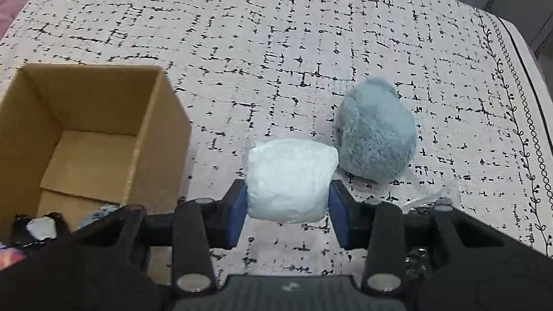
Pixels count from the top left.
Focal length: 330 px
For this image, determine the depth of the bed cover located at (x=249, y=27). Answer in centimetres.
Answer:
Approximately 40.5 centimetres
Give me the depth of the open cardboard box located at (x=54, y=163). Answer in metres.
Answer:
Approximately 0.251 metres
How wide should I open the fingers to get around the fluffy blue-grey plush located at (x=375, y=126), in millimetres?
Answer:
Approximately 73 millimetres
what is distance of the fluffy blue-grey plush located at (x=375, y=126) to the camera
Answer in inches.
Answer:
Approximately 10.2 inches
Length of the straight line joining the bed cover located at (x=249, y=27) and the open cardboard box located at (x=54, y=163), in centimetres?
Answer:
Approximately 28.2 centimetres
